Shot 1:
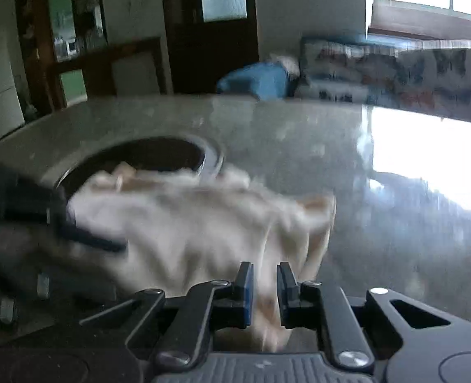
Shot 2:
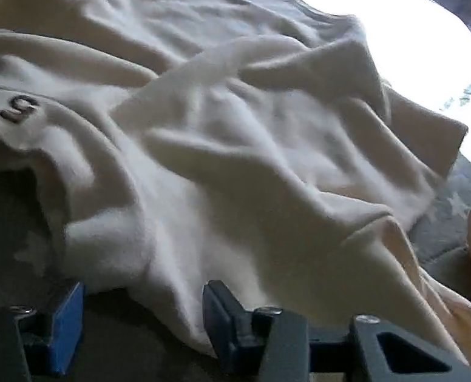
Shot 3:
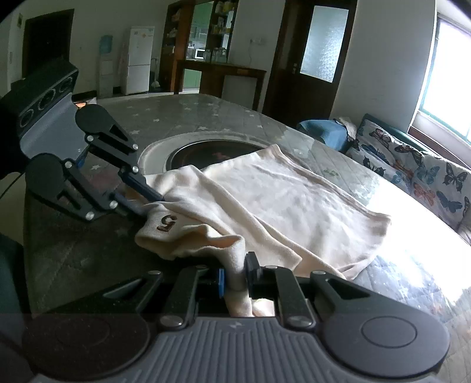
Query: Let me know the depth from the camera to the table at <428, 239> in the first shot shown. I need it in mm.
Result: Estimated at 240mm.
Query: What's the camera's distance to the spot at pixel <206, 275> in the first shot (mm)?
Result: About 214mm.
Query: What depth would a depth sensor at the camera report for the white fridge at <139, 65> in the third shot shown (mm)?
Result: Roughly 3355mm.
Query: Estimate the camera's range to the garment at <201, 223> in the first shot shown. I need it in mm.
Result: Roughly 266mm from the viewpoint.
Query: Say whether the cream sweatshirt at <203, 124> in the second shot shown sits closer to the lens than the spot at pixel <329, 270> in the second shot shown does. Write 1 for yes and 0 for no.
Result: 0
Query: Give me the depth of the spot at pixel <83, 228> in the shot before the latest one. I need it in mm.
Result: Roughly 166mm from the viewpoint.
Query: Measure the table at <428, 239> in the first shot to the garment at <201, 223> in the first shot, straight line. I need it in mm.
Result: Roughly 209mm in a straight line.
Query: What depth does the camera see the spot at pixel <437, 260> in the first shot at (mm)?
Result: I'd estimate 218mm.
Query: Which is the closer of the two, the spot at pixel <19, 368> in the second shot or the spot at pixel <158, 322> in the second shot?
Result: The spot at pixel <19, 368> in the second shot, I think.
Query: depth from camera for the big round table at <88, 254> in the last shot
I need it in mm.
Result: Around 184mm.
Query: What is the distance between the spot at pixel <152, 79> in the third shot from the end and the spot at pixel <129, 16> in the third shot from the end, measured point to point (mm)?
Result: ~710mm
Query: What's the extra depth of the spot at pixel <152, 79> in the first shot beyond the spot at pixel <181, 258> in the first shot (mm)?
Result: I'd say 2496mm.
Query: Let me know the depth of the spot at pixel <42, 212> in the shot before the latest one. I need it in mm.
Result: Depth: 188mm.
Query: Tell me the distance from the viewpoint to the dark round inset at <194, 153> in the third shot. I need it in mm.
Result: Somewhere near 400mm.
